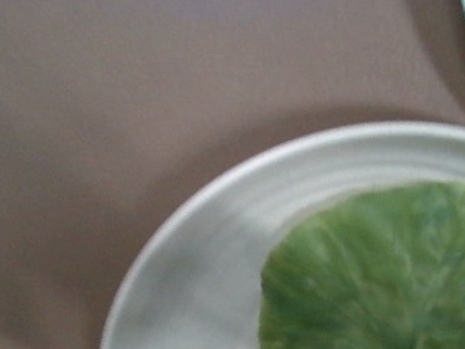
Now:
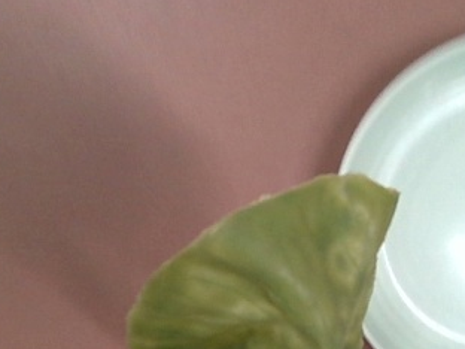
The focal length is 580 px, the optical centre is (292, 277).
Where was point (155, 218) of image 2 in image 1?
out of view
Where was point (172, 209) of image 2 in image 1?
out of view
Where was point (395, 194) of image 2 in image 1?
moved
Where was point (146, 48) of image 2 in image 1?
out of view
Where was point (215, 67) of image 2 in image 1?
out of view
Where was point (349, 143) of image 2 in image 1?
out of view
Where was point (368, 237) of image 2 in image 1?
moved
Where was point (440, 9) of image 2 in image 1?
out of view
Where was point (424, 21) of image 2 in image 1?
out of view
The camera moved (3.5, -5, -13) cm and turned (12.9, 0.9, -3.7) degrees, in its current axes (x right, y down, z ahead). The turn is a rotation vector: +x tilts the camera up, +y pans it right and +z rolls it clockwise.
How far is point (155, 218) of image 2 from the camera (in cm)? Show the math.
Same point in image 1: out of view, so can't triangulate
Depth by eye: about 32.1 cm
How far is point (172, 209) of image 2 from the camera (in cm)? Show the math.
Same point in image 1: out of view, so can't triangulate
Depth by eye: about 32.1 cm
